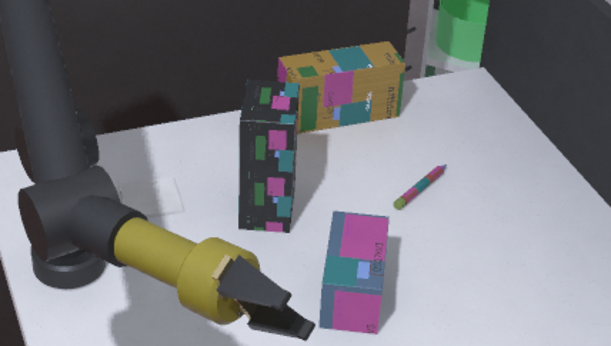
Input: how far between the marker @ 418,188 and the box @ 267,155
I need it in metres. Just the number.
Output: 0.24
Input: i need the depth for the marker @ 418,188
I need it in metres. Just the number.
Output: 1.57
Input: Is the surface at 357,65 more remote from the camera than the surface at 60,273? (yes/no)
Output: Yes.
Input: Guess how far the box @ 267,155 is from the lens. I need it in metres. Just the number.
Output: 1.43
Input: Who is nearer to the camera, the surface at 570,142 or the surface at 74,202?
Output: surface at 74,202
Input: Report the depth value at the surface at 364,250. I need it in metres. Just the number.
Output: 1.37
